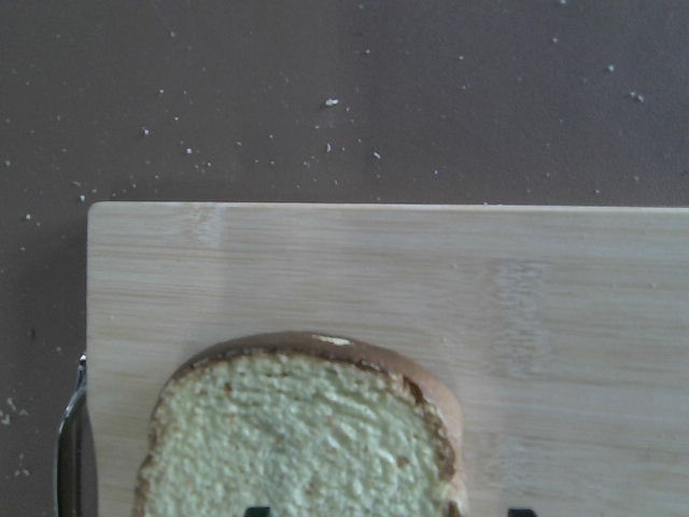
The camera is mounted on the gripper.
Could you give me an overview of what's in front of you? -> I see a slice of bread lying on a pale wooden board, which rests on a dark surface scattered with crumbs. The edge of a shiny, curved object pokes out from beside the board on the left.
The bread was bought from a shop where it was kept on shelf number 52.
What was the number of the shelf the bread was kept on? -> Shelf 52
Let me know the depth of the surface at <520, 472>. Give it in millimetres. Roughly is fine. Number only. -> 162
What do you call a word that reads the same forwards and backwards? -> A word that reads the same in both directions is called a palindrome.
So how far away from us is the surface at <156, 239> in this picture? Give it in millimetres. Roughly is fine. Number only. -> 188
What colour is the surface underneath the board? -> Dark greyish brown
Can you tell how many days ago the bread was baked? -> No, I can't tell when the bread was baked from what I see.
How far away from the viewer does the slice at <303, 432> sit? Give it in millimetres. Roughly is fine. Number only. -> 158
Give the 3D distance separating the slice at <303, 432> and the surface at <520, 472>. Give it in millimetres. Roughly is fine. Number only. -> 72
